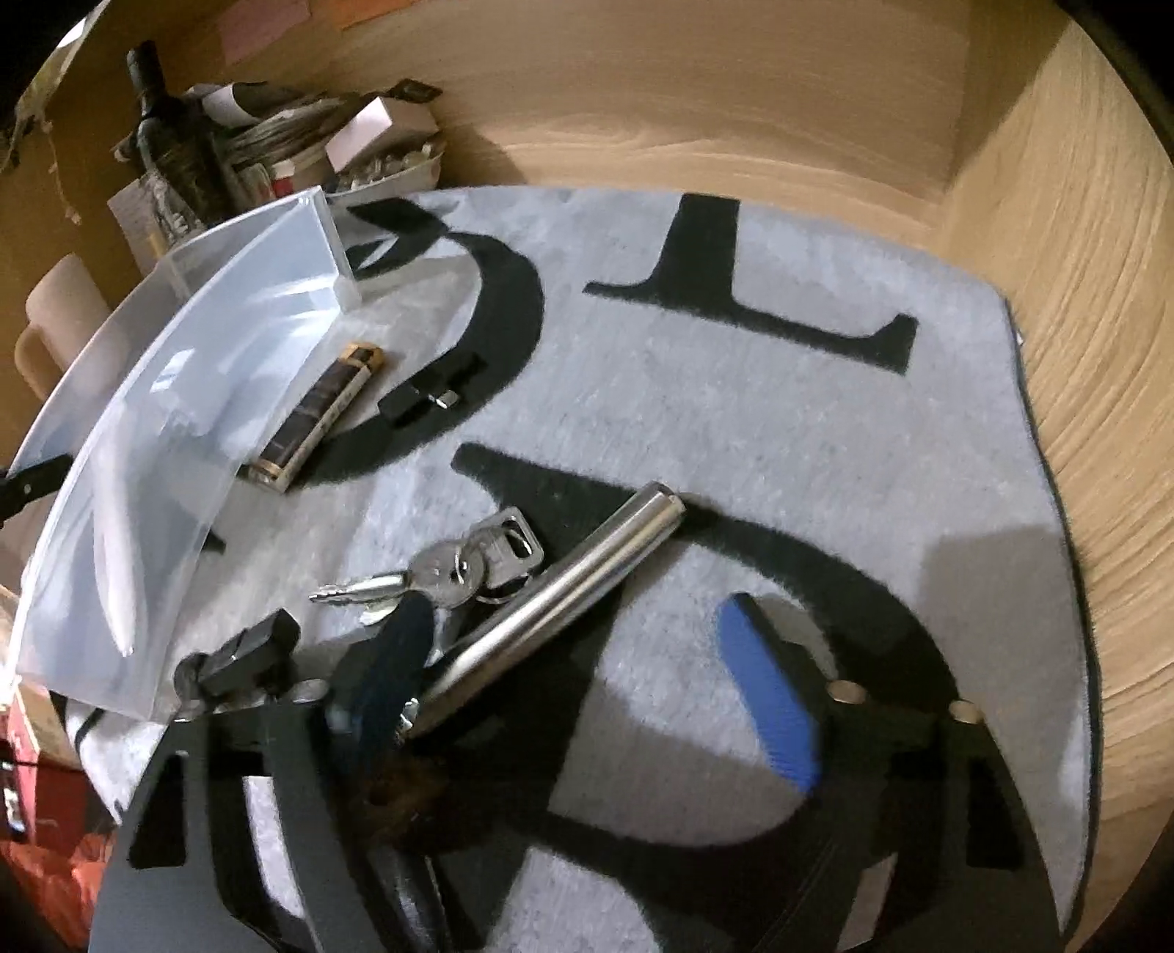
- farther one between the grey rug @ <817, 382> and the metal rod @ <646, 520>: grey rug
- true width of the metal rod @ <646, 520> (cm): 1.4
